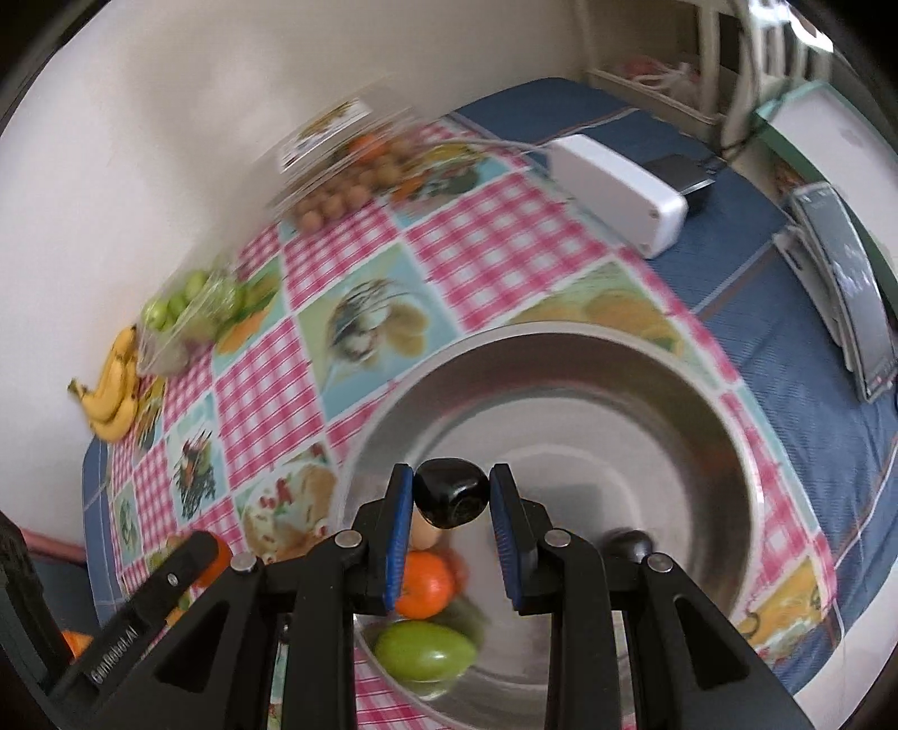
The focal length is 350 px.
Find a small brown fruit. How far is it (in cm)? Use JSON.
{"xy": [423, 536], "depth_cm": 17.8}
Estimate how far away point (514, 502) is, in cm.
9.5
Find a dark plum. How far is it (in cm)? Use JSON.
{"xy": [451, 499], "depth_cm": 11.5}
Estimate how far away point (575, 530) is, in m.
0.170
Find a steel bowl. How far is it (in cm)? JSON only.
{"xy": [702, 416], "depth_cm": 14.1}
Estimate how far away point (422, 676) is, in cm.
13.2
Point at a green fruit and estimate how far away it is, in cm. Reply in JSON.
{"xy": [423, 655], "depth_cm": 13.5}
